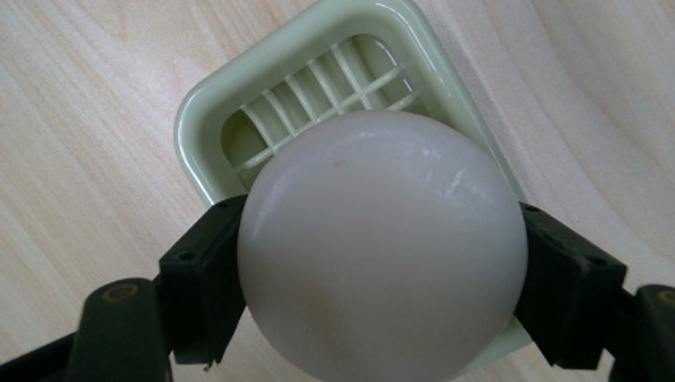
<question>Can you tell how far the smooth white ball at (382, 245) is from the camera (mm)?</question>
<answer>About 72 millimeters.</answer>
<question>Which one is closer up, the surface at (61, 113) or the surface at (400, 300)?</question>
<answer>The surface at (400, 300).</answer>
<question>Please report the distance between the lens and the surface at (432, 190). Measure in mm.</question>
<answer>About 70 millimeters.</answer>
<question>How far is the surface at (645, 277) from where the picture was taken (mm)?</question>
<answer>About 131 millimeters.</answer>
